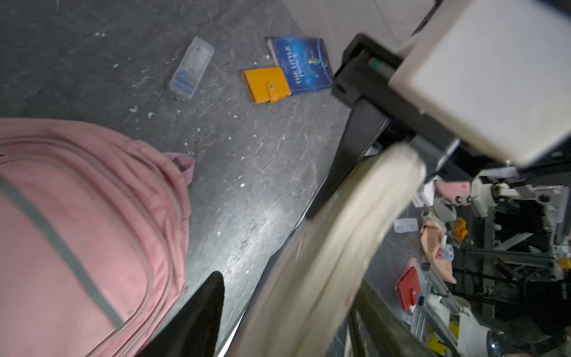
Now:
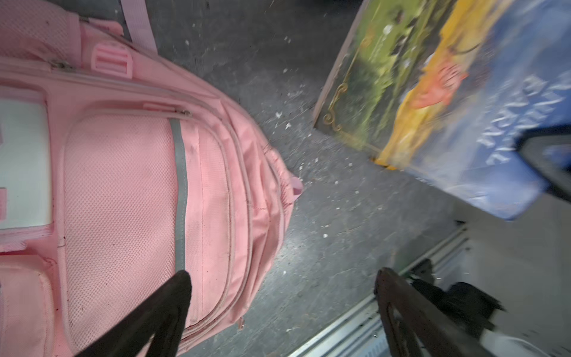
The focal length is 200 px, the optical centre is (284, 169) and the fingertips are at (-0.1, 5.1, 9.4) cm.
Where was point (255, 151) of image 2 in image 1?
[109, 152]
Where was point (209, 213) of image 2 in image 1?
[90, 227]
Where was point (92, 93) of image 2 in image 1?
out of view
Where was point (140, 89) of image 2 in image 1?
out of view
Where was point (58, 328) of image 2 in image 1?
out of view
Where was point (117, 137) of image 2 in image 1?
out of view
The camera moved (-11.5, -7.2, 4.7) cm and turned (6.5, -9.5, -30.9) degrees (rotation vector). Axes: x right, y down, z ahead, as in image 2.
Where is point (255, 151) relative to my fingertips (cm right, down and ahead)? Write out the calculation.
Match in image 1: (109, 152)
Lens distortion: small
Corrected for the turn = (109, 152) rotated by (-6.5, 9.5, 30.9) degrees = (185, 106)
Disparity in x = 185 − 255 = -70 px
Pixels from centre = 185 − 284 = -99 px
Depth = (focal length × move right − pixels from centre × move ahead) / disparity = (200 × (-11.5) − (-99) × 4.7) / (-70) = (-2300 − (-465.3)) / (-70) = -1834.7 / (-70) = 26.2 cm
Right of the camera = (x − centre x) × depth / focal length = (255 − 284) × 26.2 / 200 = -3.8 cm
Down from the camera = (y − centre y) × depth / focal length = (151 − 169) × 26.2 / 200 = -2.4 cm
Offset = (right, down, depth) − fingertips = (-3.8, -2.4, 26.2) − (-0.1, 5.1, 9.4) = (-3.7, -7.5, 16.8) cm
Between the fingers? no
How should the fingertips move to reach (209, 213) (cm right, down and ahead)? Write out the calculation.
Match in image 1: (90, 227)
Lens distortion: small
Corrected for the turn = (90, 227) rotated by (-6.5, 9.5, 30.9) degrees = (136, 154)
Disparity in x = 136 − 209 = -73 px
Pixels from centre = 136 − 284 = -148 px
Depth = (focal length × move right − pixels from centre × move ahead) / disparity = (200 × (-11.5) − (-148) × 4.7) / (-73) = (-2300 − (-695.6)) / (-73) = -1604.4 / (-73) = 22.0 cm
Right of the camera ≈ -8.2 cm
Down from the camera ≈ 4.5 cm
Offset = (right, down, depth) − fingertips = (-8.2, 4.5, 22.0) − (-0.1, 5.1, 9.4) = (-8.1, -0.6, 12.6) cm
Between the fingers? no
